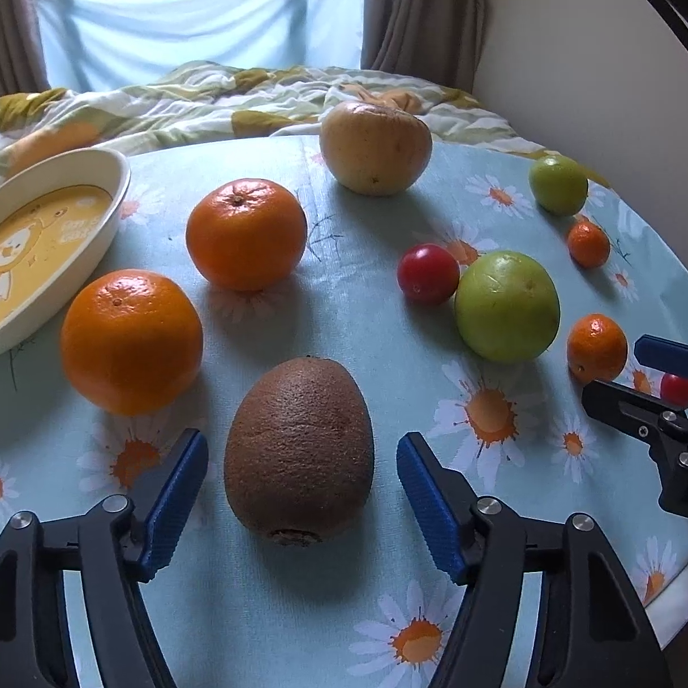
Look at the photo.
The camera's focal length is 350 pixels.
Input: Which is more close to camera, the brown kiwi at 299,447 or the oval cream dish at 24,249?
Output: brown kiwi
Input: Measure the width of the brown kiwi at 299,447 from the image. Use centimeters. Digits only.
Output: 4.7
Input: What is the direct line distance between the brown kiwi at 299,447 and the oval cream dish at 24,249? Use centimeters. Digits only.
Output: 24.7
